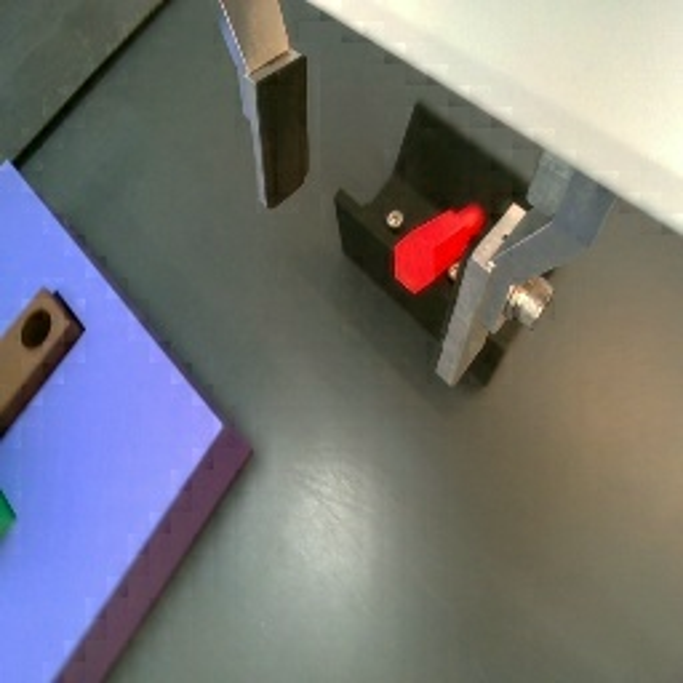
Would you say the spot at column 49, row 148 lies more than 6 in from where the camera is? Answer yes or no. Yes.
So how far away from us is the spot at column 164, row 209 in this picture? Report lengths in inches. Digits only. 13.0
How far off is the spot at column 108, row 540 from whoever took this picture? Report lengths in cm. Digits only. 20.9
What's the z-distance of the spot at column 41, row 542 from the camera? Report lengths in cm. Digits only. 21.3
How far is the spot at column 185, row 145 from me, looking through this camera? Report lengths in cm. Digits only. 34.6
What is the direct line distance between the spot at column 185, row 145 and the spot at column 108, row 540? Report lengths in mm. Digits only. 241
